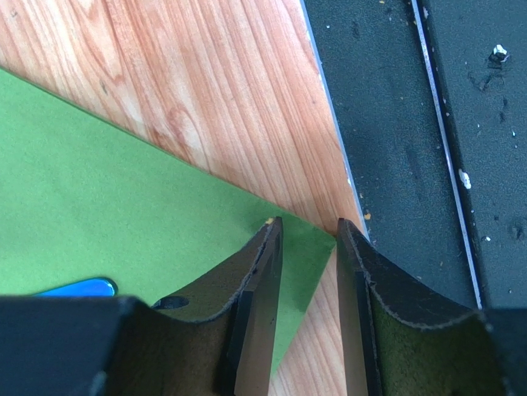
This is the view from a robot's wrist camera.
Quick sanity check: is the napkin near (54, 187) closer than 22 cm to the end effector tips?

Yes.

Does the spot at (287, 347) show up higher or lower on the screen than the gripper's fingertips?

Lower.

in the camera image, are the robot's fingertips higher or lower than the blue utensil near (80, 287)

Higher.

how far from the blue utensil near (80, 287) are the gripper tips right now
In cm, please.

11

